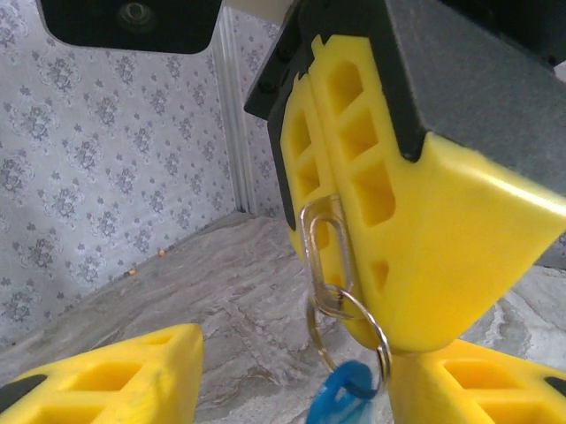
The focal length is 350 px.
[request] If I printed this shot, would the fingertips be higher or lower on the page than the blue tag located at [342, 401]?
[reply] higher
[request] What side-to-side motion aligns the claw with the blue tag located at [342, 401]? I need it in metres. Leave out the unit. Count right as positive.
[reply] 0.011
